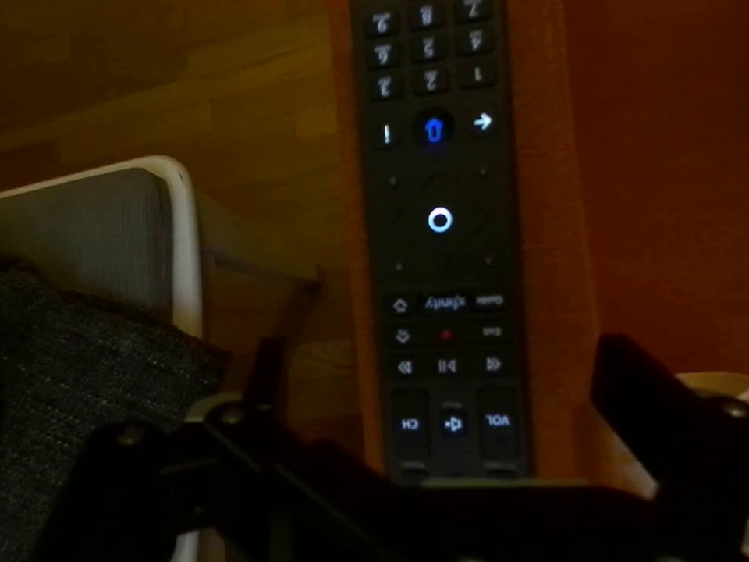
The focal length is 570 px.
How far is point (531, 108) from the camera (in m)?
0.187
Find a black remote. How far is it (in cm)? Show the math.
Location: (431, 59)
Opposite edges: (369, 243), (518, 233)
Span in the image = √((518 − 369)² + (243 − 233)²) = 149 px
Actual span ≈ 4.4 cm
Distance = focal length × actual span / span in the image = 570 × 4.4 / 149 = 16.8 cm
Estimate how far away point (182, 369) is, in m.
0.409
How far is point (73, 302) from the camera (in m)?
0.411
